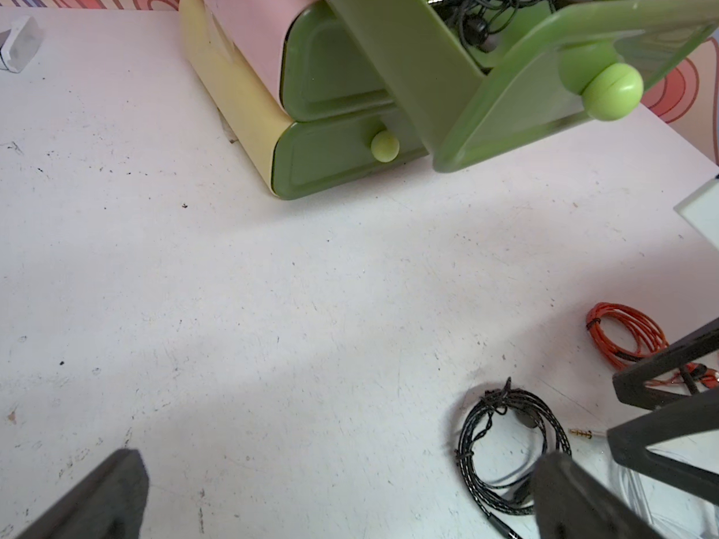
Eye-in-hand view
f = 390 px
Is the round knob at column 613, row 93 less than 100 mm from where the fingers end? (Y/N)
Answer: N
